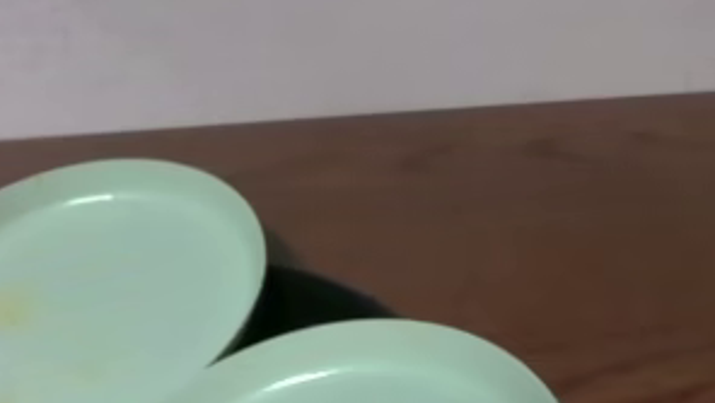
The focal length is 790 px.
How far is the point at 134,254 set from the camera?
435 mm

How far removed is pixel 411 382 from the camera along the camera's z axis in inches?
12.74

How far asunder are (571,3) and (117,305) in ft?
1.243

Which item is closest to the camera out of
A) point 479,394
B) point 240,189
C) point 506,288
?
point 479,394

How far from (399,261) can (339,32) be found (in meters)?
0.218

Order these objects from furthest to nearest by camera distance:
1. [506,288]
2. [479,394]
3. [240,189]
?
[240,189], [506,288], [479,394]

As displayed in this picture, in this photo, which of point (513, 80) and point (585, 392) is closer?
point (585, 392)

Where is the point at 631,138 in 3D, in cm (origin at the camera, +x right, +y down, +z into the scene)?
(19.8, -4.5, 54.9)

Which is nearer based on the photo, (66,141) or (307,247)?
(307,247)

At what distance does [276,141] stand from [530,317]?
27.7 centimetres

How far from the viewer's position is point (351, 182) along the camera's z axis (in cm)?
53.2

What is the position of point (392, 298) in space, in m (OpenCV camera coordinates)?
(0.019, 0.051, 0.411)

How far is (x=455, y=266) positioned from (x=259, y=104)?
25.1 cm

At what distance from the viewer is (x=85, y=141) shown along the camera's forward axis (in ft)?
2.050

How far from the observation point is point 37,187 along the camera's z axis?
0.461m

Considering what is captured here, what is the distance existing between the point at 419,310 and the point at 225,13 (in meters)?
0.290

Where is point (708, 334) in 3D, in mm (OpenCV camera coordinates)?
(168, 64, 358)

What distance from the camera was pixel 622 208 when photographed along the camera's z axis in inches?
18.36

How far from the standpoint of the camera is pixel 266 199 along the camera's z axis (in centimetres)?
52.2

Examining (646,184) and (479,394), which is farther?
(646,184)

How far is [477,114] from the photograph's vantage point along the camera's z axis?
2.007ft

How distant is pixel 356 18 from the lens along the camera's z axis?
57.9 centimetres

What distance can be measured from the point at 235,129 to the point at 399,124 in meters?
0.129
